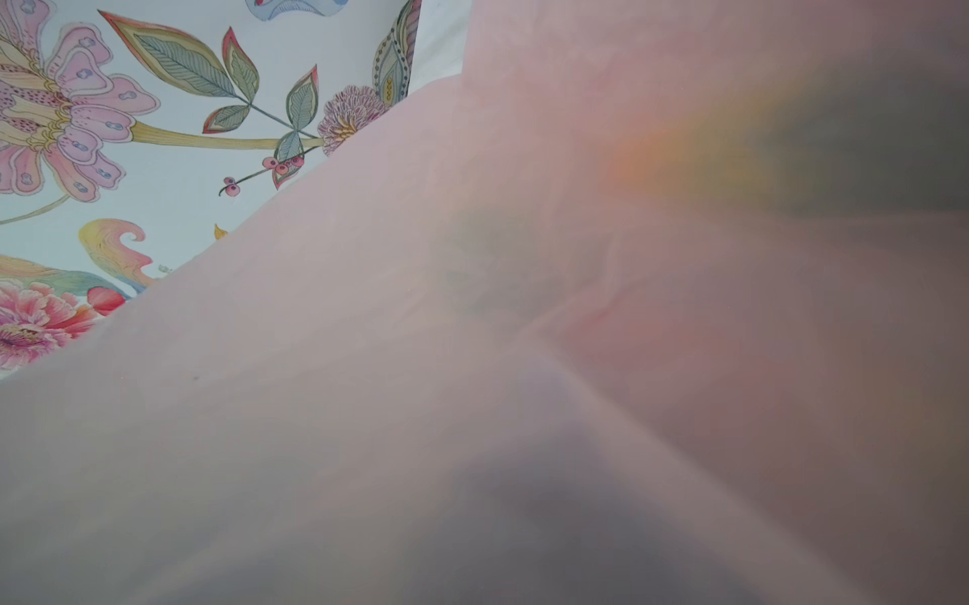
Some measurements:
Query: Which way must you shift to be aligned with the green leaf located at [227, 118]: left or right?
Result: Left.
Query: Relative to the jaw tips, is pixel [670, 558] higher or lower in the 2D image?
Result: Lower.
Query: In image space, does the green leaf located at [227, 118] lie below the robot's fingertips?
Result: No.
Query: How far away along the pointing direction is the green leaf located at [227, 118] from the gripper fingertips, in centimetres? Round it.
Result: 29 centimetres.
